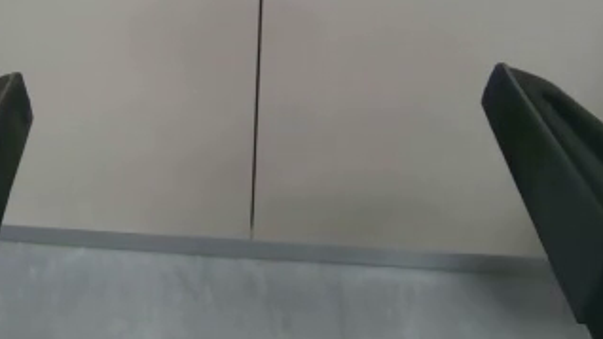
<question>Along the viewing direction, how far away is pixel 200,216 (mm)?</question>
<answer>675</answer>
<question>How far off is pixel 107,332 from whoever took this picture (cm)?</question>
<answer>71.9</answer>
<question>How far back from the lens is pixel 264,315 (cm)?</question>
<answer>75.6</answer>
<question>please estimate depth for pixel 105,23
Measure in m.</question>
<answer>0.485</answer>
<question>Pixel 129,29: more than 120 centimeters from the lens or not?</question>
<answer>No.</answer>
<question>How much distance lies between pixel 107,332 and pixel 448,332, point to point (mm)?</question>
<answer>403</answer>
